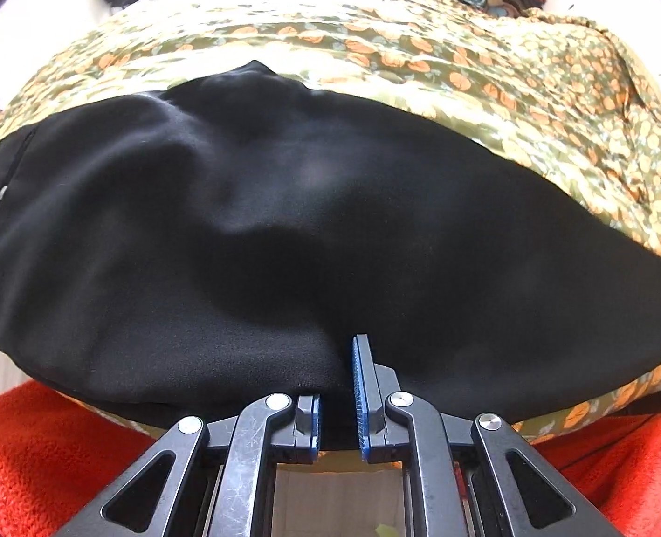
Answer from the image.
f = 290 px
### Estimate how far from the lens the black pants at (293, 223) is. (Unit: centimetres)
13.3 centimetres

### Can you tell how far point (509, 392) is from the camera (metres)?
0.122 metres

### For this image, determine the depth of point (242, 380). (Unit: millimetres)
106 millimetres

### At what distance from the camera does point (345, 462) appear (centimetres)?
12.2 centimetres

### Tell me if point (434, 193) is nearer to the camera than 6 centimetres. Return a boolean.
False

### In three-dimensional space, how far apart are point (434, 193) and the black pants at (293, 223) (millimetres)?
88 millimetres

